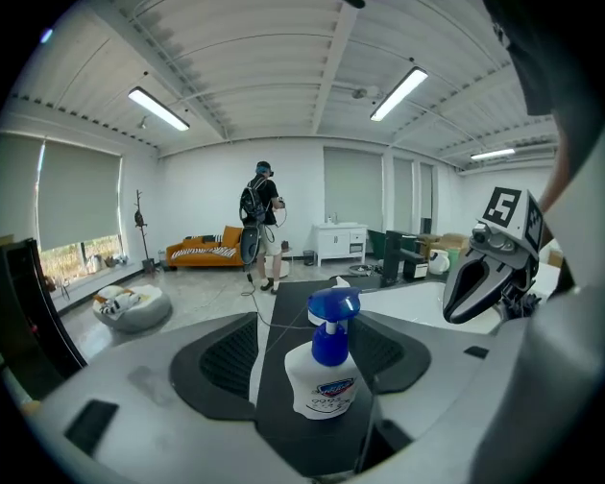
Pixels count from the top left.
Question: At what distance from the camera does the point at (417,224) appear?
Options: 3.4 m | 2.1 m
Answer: 3.4 m

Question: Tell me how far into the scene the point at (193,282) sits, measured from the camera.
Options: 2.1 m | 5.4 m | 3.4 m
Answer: 2.1 m

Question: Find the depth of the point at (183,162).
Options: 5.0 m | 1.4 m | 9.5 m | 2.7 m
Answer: 2.7 m

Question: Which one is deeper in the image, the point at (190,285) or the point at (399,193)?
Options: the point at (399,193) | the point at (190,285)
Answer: the point at (399,193)

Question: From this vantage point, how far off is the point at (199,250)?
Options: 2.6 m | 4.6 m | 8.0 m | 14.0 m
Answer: 2.6 m

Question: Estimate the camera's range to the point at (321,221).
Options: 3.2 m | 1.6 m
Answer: 3.2 m

